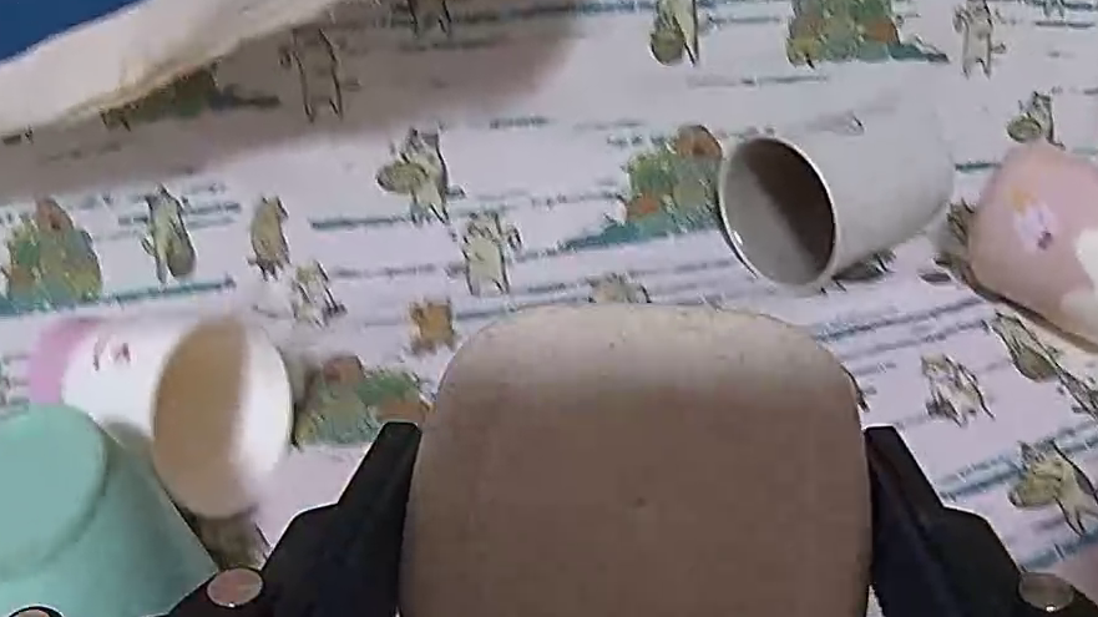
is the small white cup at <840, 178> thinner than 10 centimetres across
Yes
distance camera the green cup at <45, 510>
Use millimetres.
153 millimetres
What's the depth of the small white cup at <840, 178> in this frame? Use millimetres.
347 millimetres
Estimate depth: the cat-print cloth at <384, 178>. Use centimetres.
40.3 centimetres
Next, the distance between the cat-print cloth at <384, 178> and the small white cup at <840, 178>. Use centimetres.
23.9 centimetres
